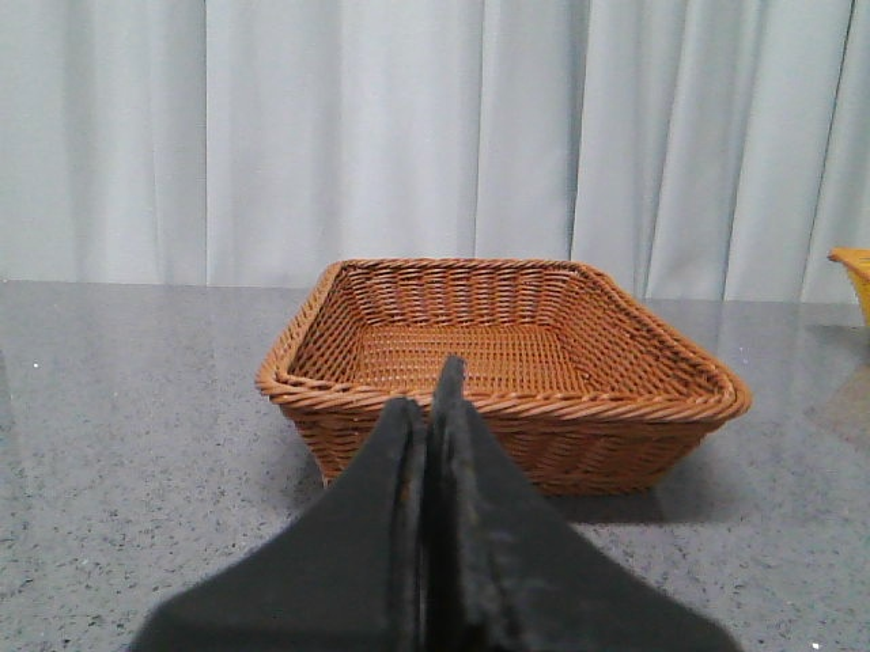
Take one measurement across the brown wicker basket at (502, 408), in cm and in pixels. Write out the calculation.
Physical size ≈ 24.0 cm
Edges: (262, 363), (747, 386)
Size in the image = √((747 − 262)² + (386 − 363)²) = 486 px
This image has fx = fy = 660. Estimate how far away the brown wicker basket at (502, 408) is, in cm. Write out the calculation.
Depth = focal length × physical size ÷ size in the image = 660 × 24.0 ÷ 486 = 32.6 cm
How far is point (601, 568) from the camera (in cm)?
6.9
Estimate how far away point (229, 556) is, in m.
0.294
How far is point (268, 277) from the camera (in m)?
0.800
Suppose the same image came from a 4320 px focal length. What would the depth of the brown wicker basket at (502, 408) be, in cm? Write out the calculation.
Depth = focal length × physical size ÷ size in the image = 4320 × 24.0 ÷ 486 = 213.3 cm
